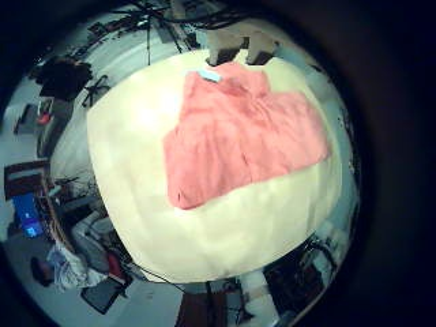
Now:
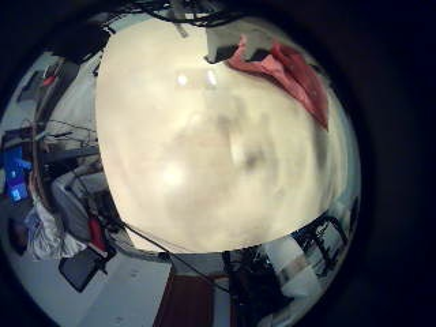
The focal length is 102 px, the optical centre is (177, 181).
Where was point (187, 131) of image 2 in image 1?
[163, 234]
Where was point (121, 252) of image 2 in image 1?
[137, 278]
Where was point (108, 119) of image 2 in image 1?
[117, 219]
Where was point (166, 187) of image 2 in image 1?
[159, 255]
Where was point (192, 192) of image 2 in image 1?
[173, 258]
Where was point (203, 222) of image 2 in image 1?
[183, 270]
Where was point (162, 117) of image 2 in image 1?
[149, 226]
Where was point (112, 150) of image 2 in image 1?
[125, 236]
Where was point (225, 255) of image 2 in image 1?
[207, 283]
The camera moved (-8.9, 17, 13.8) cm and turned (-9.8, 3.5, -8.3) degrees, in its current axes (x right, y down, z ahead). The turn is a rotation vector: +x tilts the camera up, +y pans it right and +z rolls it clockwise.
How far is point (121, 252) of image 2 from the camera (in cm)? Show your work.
In image 1: (137, 278)
Lens distortion: too large to triangulate
Estimated depth: about 146.0 cm
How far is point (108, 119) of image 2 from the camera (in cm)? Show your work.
In image 1: (117, 219)
Lens distortion: too large to triangulate
Estimated depth: about 16.0 cm
